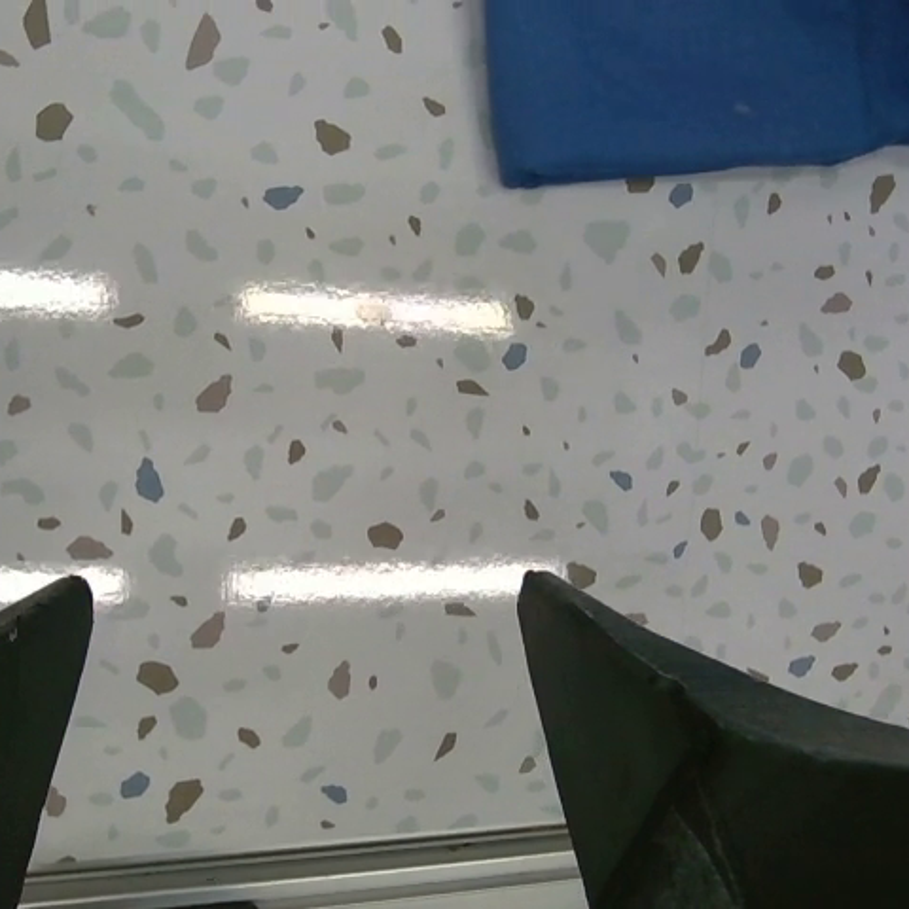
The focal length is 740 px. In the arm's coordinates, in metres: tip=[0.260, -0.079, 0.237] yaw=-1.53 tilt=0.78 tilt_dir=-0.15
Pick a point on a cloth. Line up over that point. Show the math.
Cloth: pixel (610, 89)
Spot straight below the gripper: (242, 473)
Error right in the image ≈ 0.173 m
Error up in the image ≈ 0.185 m
Image right, in the arm's axes = (cos(yaw), sin(yaw)) = (cos(-1.53), sin(-1.53)) = (0.041, -0.999)
Image up, in the arm's axes = (-sin(yaw), cos(yaw)) = (0.999, 0.041)
Move = error right · image right + error up · image up = 0.173 · (0.041, -0.999) + 0.185 · (0.999, 0.041) = (0.192, -0.165) m
New position = tip + move = (0.260, -0.079) + (0.192, -0.165) = (0.452, -0.244) m
Distance to move = √(0.192² + (-0.165)²) = 0.253 m
Lined up before moving (within 0.02 m)? 0.253 ≥ 0.02, so no
